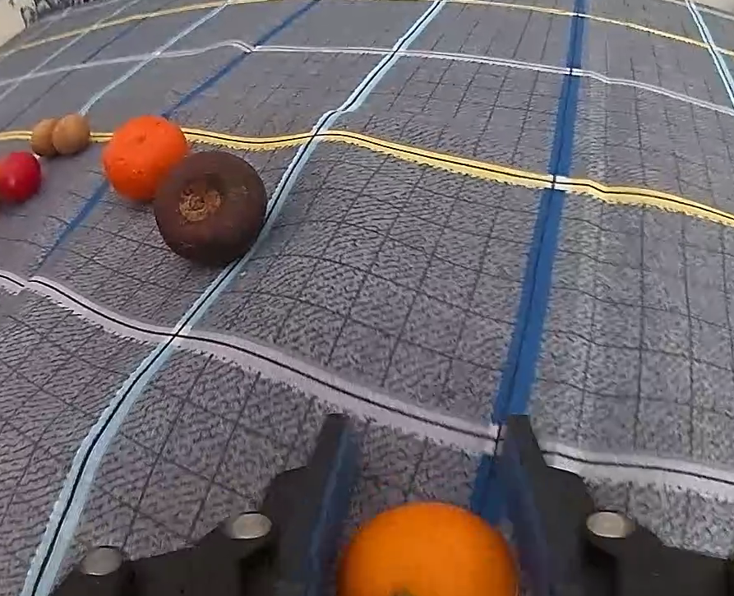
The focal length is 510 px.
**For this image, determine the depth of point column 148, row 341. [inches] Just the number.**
6.4

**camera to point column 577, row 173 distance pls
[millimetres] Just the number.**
189

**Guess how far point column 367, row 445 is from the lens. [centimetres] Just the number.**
13.0

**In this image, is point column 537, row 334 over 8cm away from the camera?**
Yes

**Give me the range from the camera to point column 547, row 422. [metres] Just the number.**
0.126

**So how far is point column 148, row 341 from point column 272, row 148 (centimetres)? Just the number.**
10.9

